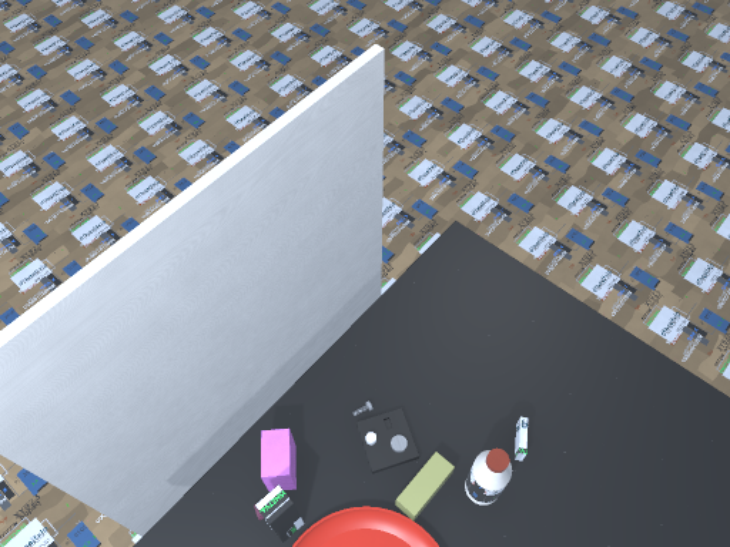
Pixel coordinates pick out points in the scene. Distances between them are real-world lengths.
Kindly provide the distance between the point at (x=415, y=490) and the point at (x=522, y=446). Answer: 17.9 cm
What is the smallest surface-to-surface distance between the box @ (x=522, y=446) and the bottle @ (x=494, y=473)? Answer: 4.2 cm
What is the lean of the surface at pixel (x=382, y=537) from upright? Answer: 88 deg
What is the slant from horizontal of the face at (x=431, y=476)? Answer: 0 deg
